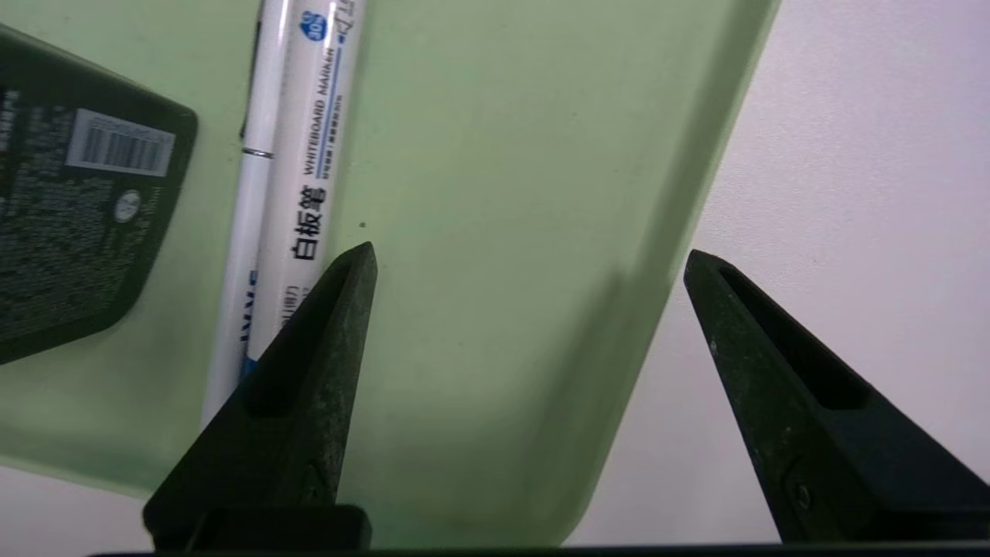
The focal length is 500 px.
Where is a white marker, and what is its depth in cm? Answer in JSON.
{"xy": [310, 155], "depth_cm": 12.7}
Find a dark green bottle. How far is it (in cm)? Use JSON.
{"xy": [76, 201], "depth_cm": 9.7}
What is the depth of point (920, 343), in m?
0.16
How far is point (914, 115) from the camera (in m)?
0.15
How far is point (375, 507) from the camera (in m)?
0.15
